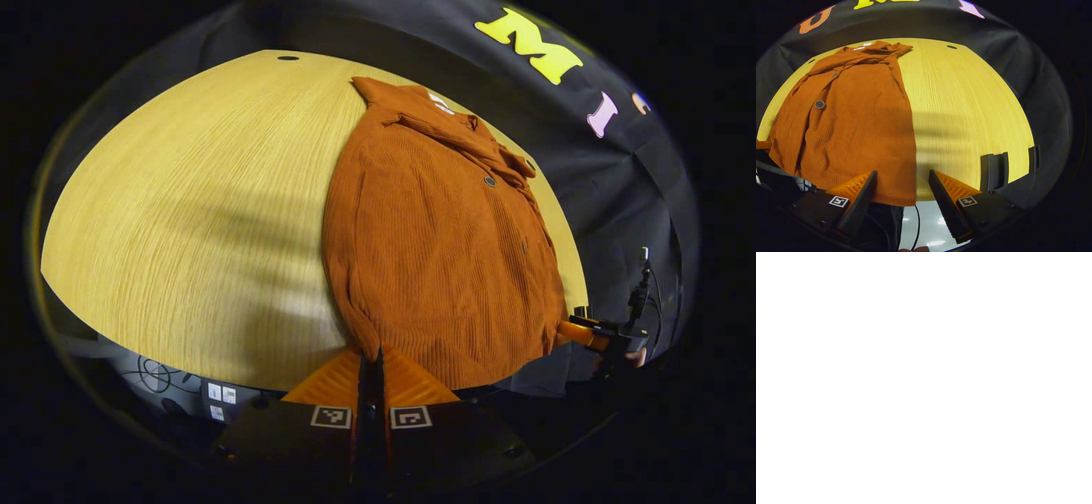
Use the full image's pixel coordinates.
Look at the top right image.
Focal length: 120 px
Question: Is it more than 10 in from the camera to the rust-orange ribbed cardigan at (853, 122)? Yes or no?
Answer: no

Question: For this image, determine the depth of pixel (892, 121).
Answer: 17.2 cm or so.

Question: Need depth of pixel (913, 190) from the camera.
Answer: Pixel (913, 190) sits about 12.6 cm away.

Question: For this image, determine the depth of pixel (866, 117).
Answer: It's about 16.6 cm away.

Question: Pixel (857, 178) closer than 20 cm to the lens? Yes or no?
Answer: yes

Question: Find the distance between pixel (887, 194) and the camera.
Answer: Close to 11.5 cm.

